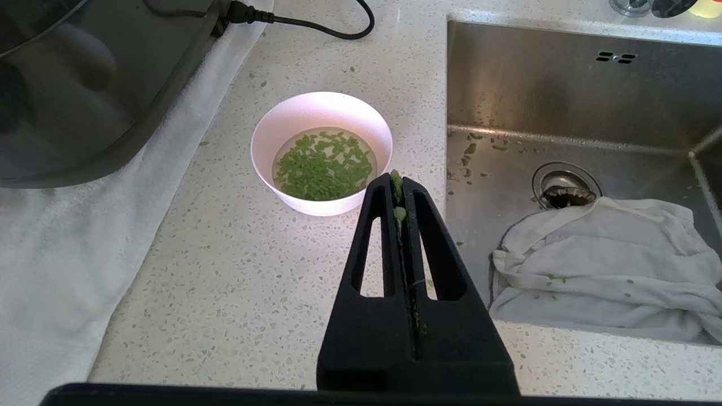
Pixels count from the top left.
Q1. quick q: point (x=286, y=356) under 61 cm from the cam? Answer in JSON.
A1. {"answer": true}

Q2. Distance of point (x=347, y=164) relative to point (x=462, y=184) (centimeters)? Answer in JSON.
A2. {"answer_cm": 22.3}

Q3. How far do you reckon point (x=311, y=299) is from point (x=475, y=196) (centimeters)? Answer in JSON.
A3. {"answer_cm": 28.8}

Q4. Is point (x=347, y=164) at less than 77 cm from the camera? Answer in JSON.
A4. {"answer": true}

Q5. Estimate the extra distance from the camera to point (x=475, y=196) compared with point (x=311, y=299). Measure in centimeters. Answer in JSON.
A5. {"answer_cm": 19.7}

